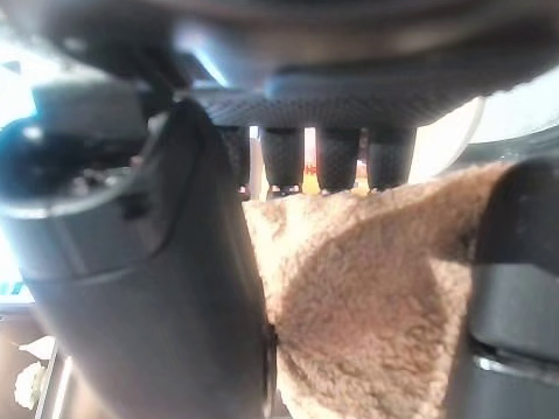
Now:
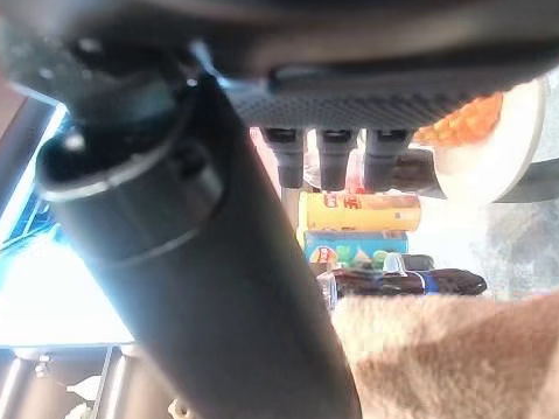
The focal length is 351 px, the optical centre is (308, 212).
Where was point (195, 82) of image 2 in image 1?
on the gripper
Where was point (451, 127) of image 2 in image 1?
hidden
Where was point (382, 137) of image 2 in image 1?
on the gripper
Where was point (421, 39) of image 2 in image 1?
on the gripper
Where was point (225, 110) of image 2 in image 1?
on the gripper
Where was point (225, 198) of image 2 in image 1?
on the gripper
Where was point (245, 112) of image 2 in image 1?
on the gripper
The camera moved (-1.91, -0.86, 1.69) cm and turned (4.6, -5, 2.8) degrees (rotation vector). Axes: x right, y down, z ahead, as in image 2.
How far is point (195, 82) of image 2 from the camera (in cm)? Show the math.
Same point in image 1: it moves with the camera, so can't triangulate
Depth by eye ≈ 5.8 cm
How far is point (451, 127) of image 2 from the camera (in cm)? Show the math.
Same point in image 1: hidden, so can't triangulate
Depth by eye ≈ 43.9 cm
